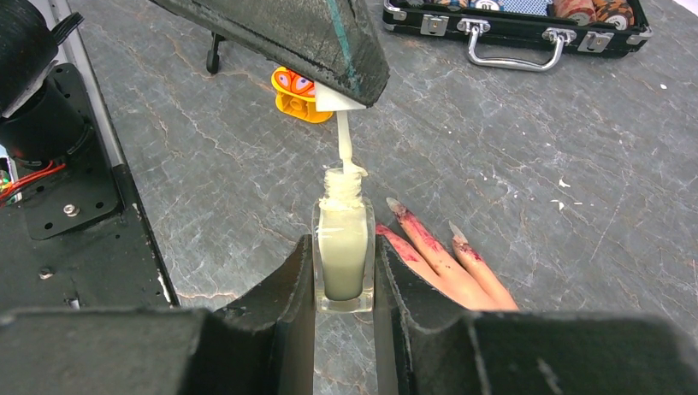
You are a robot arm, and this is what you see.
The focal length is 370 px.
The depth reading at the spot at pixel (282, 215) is 33 centimeters.
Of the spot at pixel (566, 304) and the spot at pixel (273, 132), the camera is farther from the spot at pixel (273, 132).
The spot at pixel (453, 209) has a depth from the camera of 33 centimeters.
